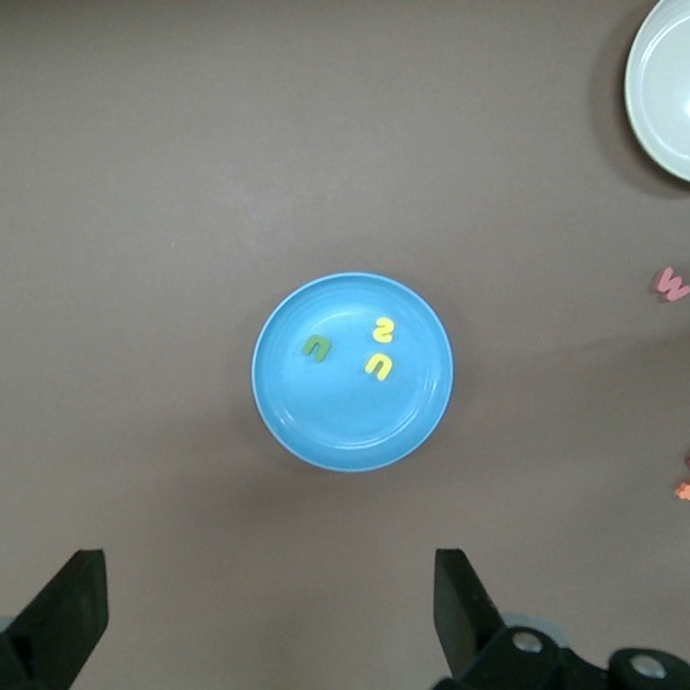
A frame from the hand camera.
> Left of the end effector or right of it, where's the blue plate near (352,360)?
right
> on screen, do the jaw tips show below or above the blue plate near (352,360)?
below
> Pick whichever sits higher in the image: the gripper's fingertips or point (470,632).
the gripper's fingertips
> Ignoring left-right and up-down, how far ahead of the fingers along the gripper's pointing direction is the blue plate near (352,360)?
0.404 m
